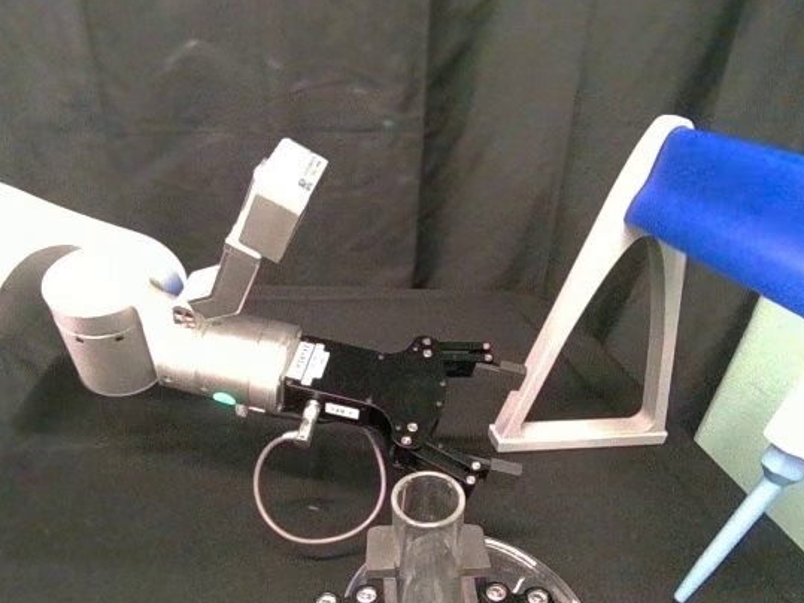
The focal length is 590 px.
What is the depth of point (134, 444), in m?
0.47
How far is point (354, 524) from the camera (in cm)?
41.8
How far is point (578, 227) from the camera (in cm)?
79.1
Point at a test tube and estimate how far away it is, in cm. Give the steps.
Position in the image: (427, 497)
Opposite edges: (397, 567), (458, 567)
Apparent span = 458 - 397 = 61 px
Real span ≈ 1.4 cm
Depth = focal length · real span / apparent span = 590 · 1.4 / 61 = 13.5 cm
